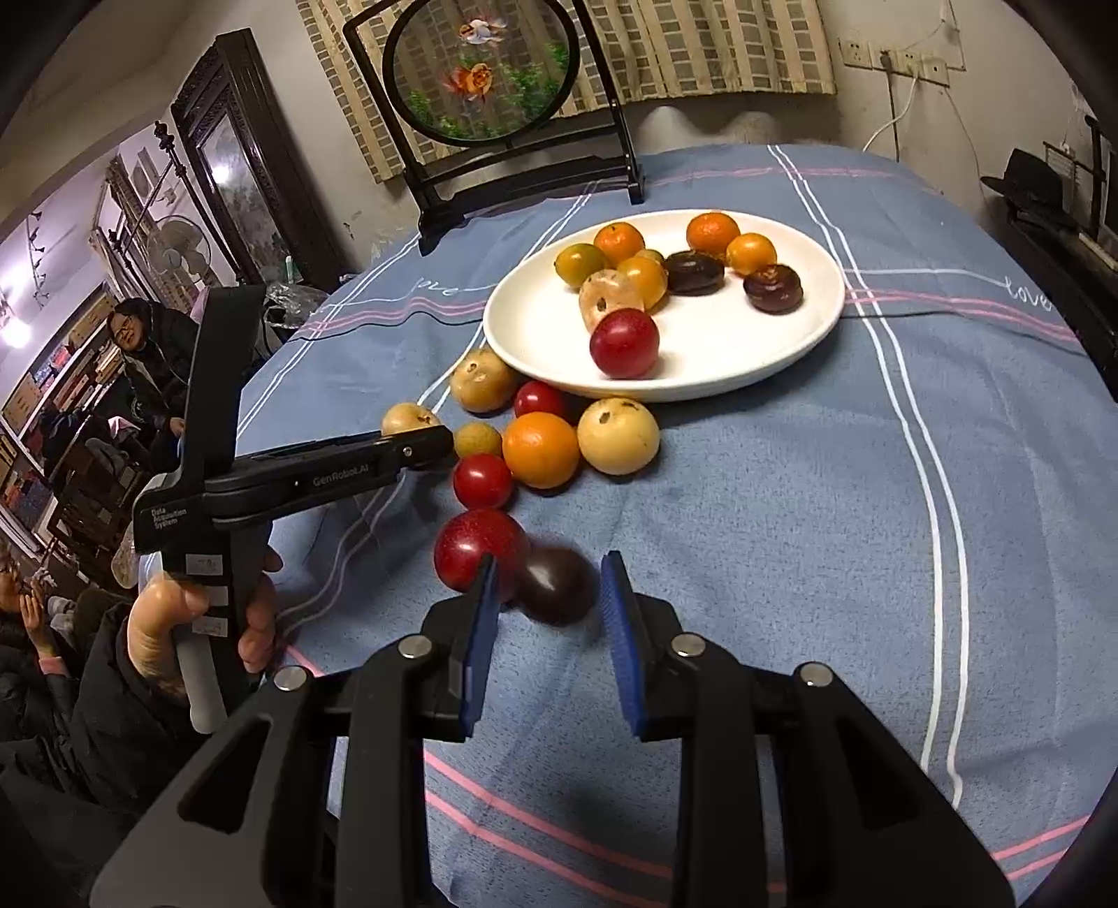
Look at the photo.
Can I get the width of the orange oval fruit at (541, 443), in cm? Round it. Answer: ~4 cm
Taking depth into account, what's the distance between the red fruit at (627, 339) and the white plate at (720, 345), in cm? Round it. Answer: ~7 cm
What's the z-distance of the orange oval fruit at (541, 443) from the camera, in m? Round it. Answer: ~0.20 m
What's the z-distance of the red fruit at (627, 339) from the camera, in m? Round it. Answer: ~0.22 m
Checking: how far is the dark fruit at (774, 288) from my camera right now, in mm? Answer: ~236 mm
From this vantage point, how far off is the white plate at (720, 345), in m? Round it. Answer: ~0.24 m
